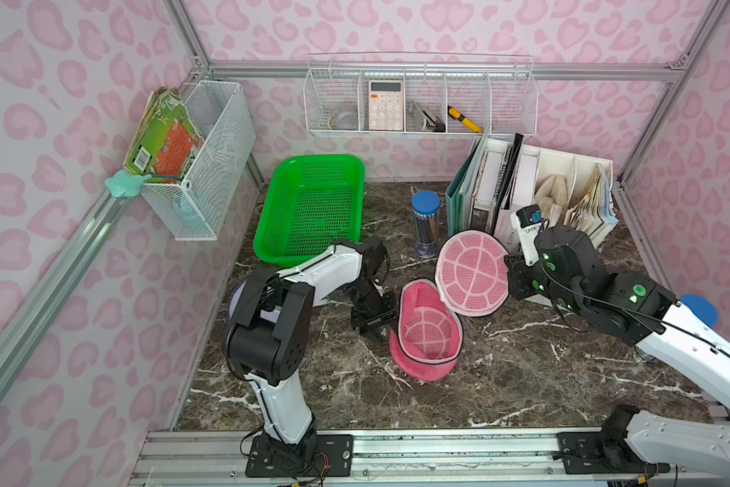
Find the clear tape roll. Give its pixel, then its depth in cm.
(342, 120), 94.5 cm
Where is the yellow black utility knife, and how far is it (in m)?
(452, 112), 1.006 m
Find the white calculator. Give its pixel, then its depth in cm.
(385, 99), 96.1 cm
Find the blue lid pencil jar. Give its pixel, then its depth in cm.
(425, 204), 90.6 cm
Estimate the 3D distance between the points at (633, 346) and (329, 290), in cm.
43.2
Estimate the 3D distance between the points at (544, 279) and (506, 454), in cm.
42.1
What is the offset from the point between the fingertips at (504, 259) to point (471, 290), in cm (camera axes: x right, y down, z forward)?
-5.6, 6.8, 4.4
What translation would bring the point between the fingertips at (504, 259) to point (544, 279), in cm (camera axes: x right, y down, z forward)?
3.0, 1.2, -14.3
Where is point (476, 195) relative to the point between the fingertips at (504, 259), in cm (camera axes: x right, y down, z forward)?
-3.4, -12.6, 12.8
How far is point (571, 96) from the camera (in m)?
1.055
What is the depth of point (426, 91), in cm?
105.5
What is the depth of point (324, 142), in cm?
116.5
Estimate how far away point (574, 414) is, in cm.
79.7
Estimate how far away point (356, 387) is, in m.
0.836
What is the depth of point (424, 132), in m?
0.917
